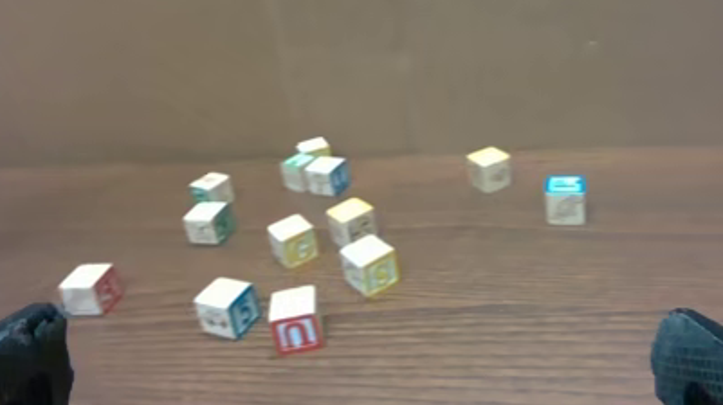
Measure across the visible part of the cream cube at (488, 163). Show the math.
Actual size: about 4.1 cm
Endpoints: (487, 148), (491, 191)
Size in pixels = sqrt((491 - 487)^2 + (191 - 148)^2) = 43 px
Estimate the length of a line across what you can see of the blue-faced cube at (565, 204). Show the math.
Actual size: about 3.9 cm
Endpoints: (565, 177), (565, 224)
Size in pixels = 224 - 177 = 47 px
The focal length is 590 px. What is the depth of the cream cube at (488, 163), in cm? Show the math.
Depth = focal length * actual size / size in pixels = 590 * 4.1 / 43 = 56.3 cm
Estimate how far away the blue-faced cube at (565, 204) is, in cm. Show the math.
Depth = focal length * actual size / size in pixels = 590 * 3.9 / 47 = 49.0 cm
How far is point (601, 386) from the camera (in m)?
0.33
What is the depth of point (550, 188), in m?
0.48
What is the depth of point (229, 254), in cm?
52.5
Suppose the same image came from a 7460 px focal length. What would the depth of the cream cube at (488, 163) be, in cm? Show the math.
Depth = focal length * actual size / size in pixels = 7460 * 4.1 / 43 = 711.3 cm
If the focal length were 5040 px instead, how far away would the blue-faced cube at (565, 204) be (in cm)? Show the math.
Depth = focal length * actual size / size in pixels = 5040 * 3.9 / 47 = 418.2 cm
